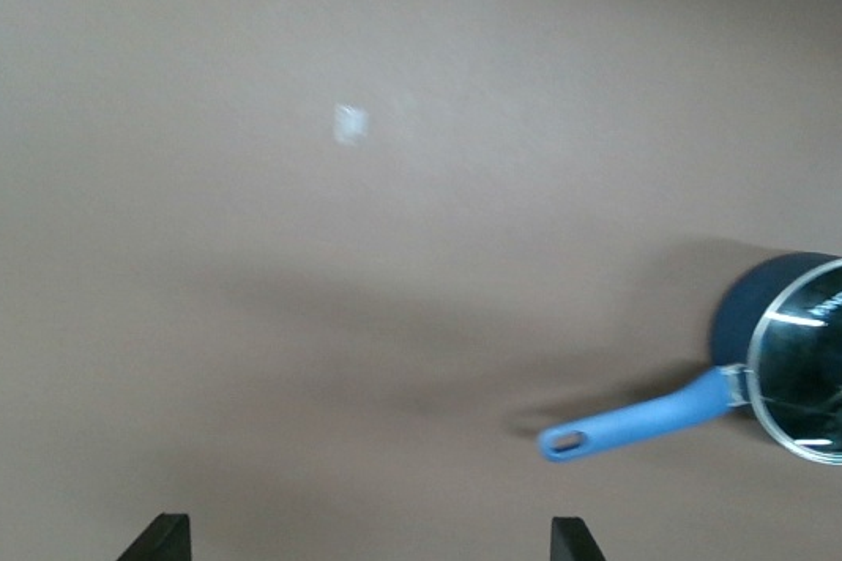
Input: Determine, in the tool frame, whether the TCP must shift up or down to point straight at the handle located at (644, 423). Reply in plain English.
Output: For pointing at the handle located at (644, 423), the required vertical shift in the gripper's frame is down.
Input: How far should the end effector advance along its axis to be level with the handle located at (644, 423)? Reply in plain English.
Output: Counting only the direction the gripper points, the handle located at (644, 423) is ahead of the jaw tips by 301 millimetres.
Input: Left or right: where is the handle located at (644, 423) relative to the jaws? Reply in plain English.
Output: To bring the tool in line with the handle located at (644, 423), nudge it right.
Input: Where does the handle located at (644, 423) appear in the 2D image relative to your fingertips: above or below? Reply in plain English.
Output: The handle located at (644, 423) appears above the fingertips in the 2D image.
